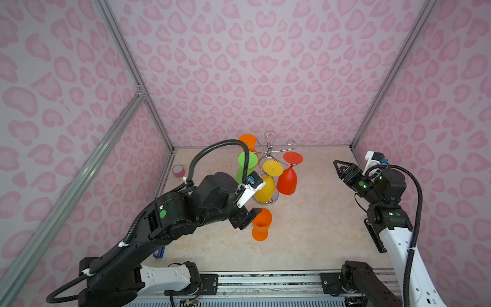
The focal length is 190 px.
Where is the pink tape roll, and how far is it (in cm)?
(178, 171), 104.3 cm
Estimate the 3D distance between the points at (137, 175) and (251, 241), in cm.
63.5
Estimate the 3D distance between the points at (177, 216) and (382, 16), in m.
1.012
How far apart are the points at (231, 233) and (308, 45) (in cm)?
90.3
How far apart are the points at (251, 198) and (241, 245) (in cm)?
46.8
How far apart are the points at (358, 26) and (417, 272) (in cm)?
87.1
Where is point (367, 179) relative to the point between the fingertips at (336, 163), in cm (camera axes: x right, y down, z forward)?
5.3, 5.1, -10.0
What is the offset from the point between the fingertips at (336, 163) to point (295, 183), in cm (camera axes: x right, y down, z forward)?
-13.8, 8.2, 8.0
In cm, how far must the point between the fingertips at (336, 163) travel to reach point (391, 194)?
22.4
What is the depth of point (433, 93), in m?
0.729
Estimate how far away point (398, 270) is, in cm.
45.0
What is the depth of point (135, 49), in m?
0.820
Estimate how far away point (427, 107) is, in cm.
75.3
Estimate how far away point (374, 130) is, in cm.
107.3
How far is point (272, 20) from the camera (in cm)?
76.3
